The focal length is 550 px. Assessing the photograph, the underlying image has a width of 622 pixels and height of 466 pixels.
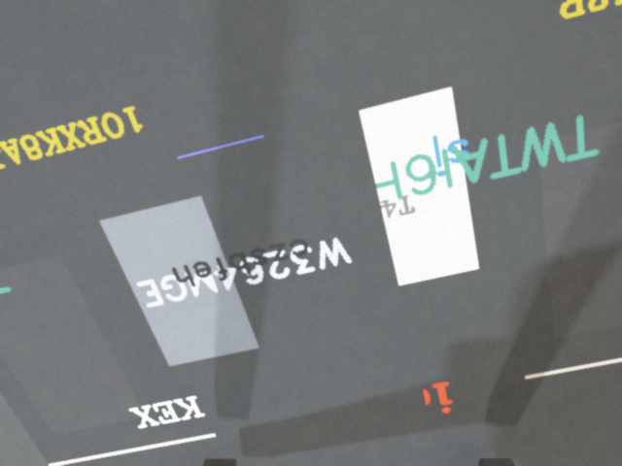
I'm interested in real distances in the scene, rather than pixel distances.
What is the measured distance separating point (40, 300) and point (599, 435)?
0.134m

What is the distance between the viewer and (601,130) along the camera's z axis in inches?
3.97

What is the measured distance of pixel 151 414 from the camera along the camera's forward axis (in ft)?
0.440

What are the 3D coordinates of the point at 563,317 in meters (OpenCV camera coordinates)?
(0.054, 0.018, 0.119)

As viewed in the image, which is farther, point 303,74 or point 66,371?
point 66,371

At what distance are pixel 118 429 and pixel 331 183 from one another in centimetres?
8.3

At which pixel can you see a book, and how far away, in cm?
[312, 231], 11.1 cm

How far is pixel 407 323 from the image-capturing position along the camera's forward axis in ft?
0.396

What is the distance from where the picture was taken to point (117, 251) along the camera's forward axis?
0.114 m

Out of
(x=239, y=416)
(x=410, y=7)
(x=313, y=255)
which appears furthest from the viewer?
(x=239, y=416)

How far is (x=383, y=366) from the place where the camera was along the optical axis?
126 millimetres

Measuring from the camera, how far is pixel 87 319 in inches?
4.79

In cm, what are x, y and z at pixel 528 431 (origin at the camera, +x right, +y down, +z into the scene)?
(5.3, 4.8, 13.4)

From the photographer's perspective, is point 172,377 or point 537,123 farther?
point 172,377

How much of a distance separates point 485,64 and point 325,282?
52 millimetres

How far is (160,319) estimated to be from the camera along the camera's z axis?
12.1 cm

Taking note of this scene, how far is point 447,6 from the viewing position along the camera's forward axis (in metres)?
0.092
